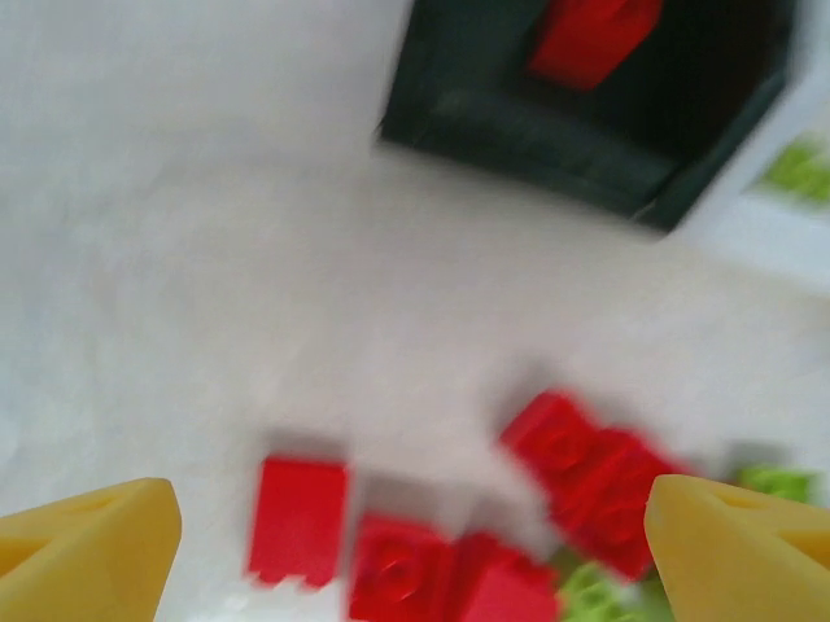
how much to move the arm left or right and up or down so it lines up with the red brick
In mm, please. Roughly is fine.
right 70 mm, then up 82 mm
In the wrist camera, up or down from the end effector centerline, how far is the loose red bricks in mm? Roughly is fine.
down 67 mm
is it lined up with the black container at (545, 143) within 40 mm or not
no
